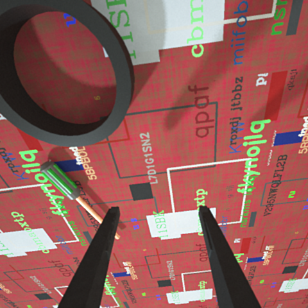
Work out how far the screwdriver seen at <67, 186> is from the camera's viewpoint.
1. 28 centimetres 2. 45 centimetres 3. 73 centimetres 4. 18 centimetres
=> 4. 18 centimetres
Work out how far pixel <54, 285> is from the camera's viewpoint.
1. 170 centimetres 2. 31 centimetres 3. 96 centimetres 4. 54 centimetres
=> 2. 31 centimetres
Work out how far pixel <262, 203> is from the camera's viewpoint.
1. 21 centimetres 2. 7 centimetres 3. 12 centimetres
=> 1. 21 centimetres
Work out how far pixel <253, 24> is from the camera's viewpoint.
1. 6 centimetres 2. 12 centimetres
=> 2. 12 centimetres
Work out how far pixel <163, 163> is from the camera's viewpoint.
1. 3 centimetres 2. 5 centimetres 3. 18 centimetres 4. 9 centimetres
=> 3. 18 centimetres
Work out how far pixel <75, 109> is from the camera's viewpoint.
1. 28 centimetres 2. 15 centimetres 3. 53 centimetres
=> 2. 15 centimetres
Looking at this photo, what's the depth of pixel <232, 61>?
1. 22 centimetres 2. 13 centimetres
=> 2. 13 centimetres
